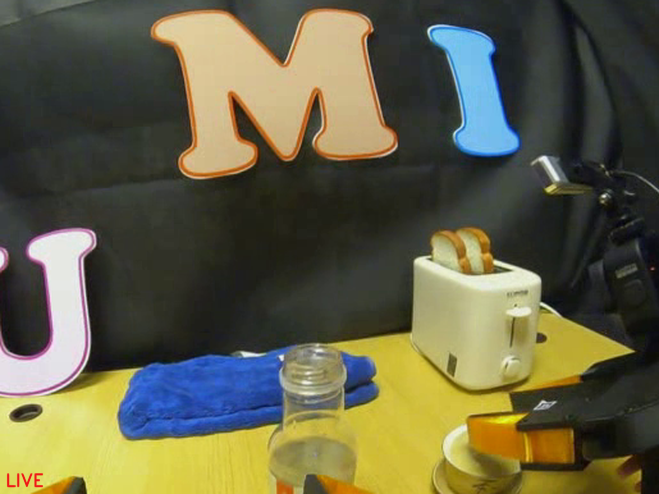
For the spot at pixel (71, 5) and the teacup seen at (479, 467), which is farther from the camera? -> The spot at pixel (71, 5)
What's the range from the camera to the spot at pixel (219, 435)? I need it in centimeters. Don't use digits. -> Forty-one centimetres
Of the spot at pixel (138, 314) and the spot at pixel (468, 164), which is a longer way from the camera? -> The spot at pixel (468, 164)
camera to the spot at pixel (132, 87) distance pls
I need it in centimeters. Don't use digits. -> Fifty-two centimetres
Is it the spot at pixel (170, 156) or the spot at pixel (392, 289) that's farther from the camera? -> The spot at pixel (392, 289)
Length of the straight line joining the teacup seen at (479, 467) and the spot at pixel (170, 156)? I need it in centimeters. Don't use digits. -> Fifty-seven centimetres
